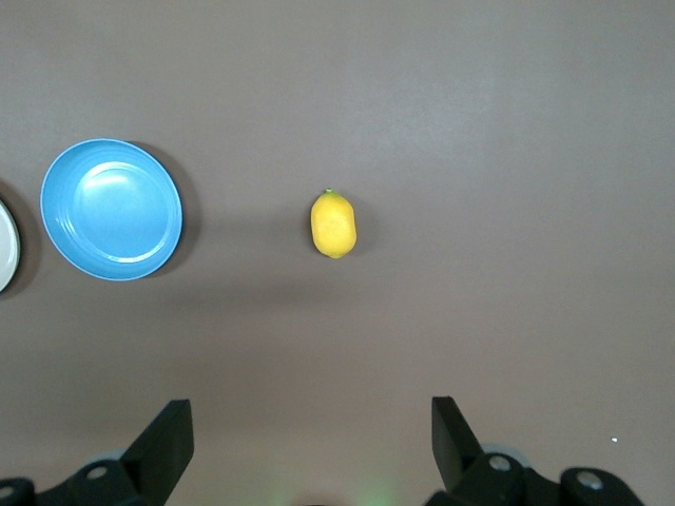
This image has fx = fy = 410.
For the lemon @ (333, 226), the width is 5.7 cm.
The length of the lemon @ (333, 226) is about 8.9 cm.
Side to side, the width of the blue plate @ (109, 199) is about 19.3 cm.
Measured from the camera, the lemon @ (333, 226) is 52.8 cm away.
